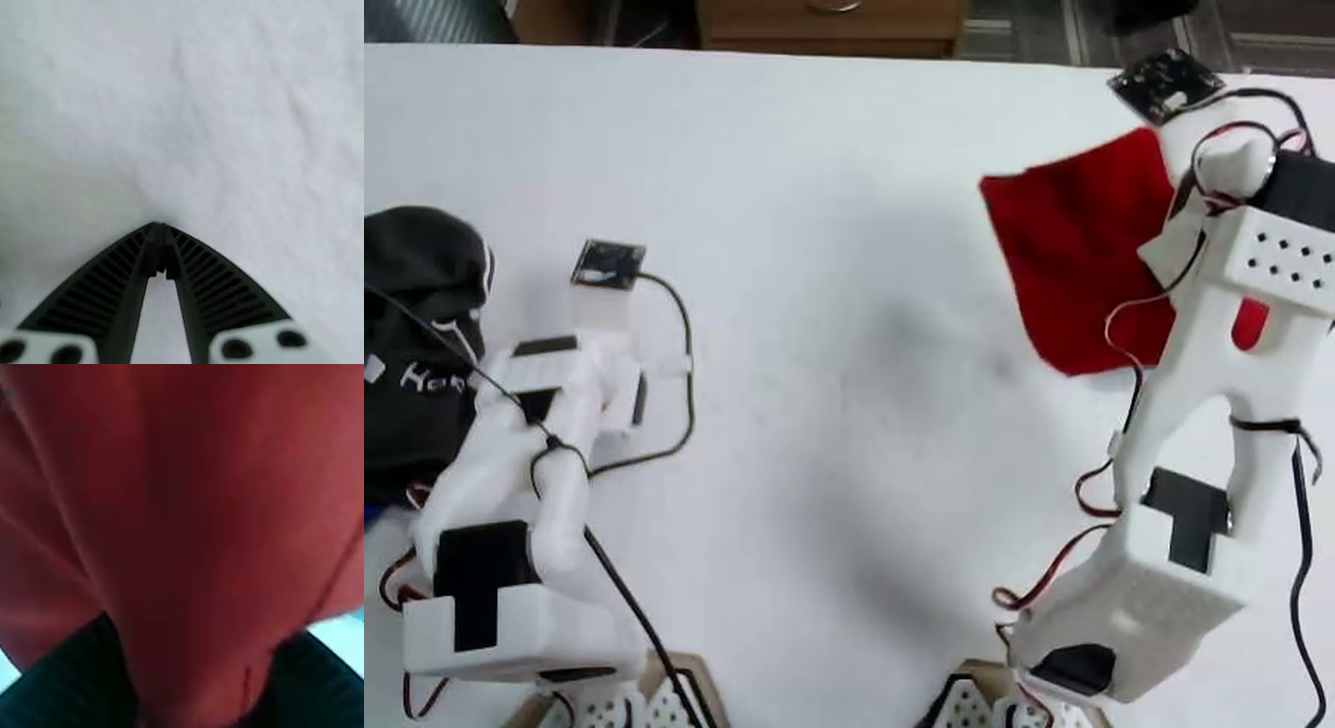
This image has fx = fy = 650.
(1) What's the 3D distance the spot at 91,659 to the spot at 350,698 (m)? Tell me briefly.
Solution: 0.043 m or so.
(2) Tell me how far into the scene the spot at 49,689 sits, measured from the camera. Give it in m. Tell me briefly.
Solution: It's about 0.104 m away.
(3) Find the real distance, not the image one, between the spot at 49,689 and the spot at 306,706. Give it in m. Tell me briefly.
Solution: Estimated: 0.040 m.
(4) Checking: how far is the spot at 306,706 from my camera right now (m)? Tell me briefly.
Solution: I'd say 0.099 m.
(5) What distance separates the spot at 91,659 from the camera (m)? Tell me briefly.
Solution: Maybe 0.112 m.
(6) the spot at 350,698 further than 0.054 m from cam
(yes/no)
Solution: yes
